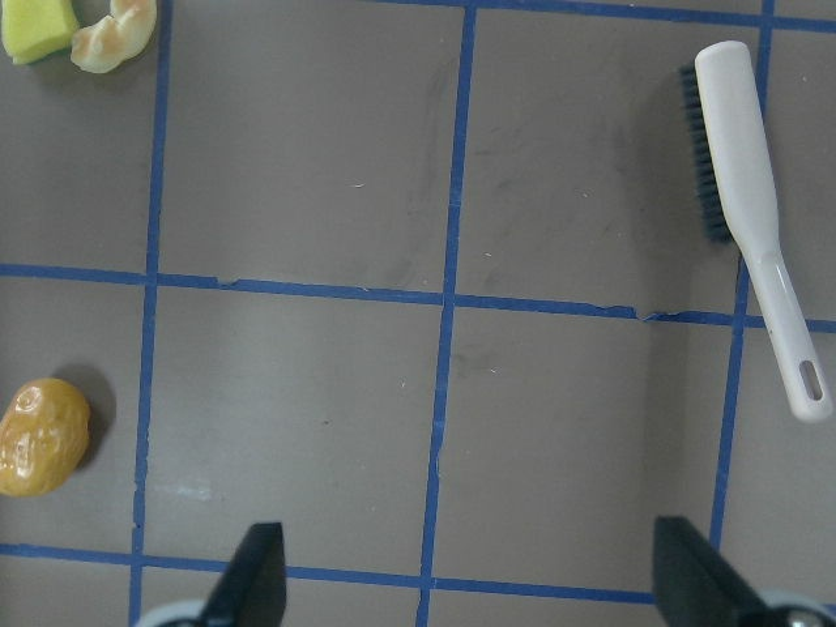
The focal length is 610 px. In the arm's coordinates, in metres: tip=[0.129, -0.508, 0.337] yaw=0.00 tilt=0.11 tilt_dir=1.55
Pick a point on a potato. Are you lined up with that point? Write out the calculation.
Potato: at (45, 436)
Where the gripper would land: (438, 387)
Error right in the picture ≈ -0.303 m
Error up in the picture ≈ -0.026 m
Picture right, in the arm's axes = (cos(yaw), sin(yaw)) = (cos(0.00), sin(0.00)) = (1.000, 0.000)
Picture up, in the arm's axes = (-sin(yaw), cos(yaw)) = (0.000, 1.000)
Move = error right × picture right + error up × picture up = -0.303 × (1.000, 0.000) + (-0.026) × (0.000, 1.000) = (-0.303, -0.026) m
New position = tip + move = (0.129, -0.508) + (-0.303, -0.026) = (-0.174, -0.534) m
Length of the move = √((-0.303)² + (-0.026)²) = 0.304 m
Lined up (within 0.02 m)? 0.304 ≥ 0.02, so no
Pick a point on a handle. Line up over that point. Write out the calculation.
Handle: at (802, 372)
Where the gripper would land: (438, 387)
Error right in the picture ≈ 0.247 m
Error up in the picture ≈ 0.014 m
Picture right, in the arm's axes = (cos(yaw), sin(yaw)) = (cos(0.00), sin(0.00)) = (1.000, 0.000)
Picture up, in the arm's axes = (-sin(yaw), cos(yaw)) = (0.000, 1.000)
Move = error right × picture right + error up × picture up = 0.247 × (1.000, 0.000) + 0.014 × (0.000, 1.000) = (0.247, 0.014) m
New position = tip + move = (0.129, -0.508) + (0.247, 0.014) = (0.376, -0.494) m
Length of the move = √(0.247² + 0.014²) = 0.247 m
Lined up already (within 0.02 m)? 0.247 ≥ 0.02, so no
